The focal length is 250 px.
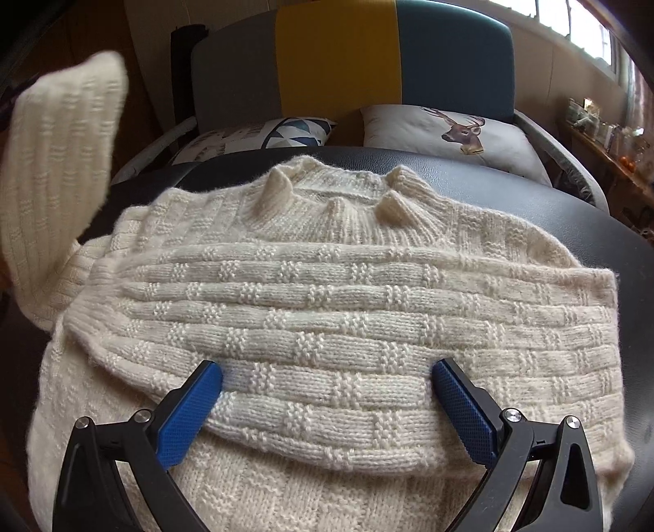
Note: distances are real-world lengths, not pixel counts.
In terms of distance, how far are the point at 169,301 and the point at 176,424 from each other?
97mm

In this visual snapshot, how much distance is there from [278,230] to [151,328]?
108mm

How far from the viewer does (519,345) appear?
10.3cm

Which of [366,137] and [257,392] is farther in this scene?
[366,137]

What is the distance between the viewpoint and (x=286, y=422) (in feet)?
0.314

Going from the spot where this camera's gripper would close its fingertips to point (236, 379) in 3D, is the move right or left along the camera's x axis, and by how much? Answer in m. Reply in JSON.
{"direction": "left", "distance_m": 0.044}

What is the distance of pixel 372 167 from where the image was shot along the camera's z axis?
23.5 centimetres

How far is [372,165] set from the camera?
23.9 cm

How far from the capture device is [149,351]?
4.73 inches

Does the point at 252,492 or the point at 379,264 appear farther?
the point at 379,264

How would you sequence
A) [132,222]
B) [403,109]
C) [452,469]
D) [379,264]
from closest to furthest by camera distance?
1. [452,469]
2. [379,264]
3. [132,222]
4. [403,109]

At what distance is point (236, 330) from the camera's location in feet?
0.405

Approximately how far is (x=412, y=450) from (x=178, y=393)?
9.6 cm

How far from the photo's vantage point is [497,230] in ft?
0.472

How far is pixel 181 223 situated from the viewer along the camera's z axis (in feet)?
0.644

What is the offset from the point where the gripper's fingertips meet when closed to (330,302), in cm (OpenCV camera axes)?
(0.2, -2.8, 0.0)

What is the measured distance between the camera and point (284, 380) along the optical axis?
0.107m

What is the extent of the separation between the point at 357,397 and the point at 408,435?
0.092 ft

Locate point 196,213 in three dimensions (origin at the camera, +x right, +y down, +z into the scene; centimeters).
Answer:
(-11.6, -6.5, 20.1)

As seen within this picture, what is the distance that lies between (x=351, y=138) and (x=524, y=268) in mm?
751

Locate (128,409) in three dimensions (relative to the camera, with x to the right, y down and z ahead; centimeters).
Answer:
(-12.2, 7.6, 10.7)

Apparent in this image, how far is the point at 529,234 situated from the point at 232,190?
0.246 meters

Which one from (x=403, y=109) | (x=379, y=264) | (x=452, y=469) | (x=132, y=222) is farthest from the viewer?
(x=403, y=109)

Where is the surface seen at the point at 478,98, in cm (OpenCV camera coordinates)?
(47.0, -57.4, 50.3)

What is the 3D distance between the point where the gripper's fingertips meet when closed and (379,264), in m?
0.057

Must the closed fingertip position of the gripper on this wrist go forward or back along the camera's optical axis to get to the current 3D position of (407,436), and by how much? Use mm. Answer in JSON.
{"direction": "back", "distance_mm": 41}

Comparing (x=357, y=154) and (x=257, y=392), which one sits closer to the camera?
(x=257, y=392)
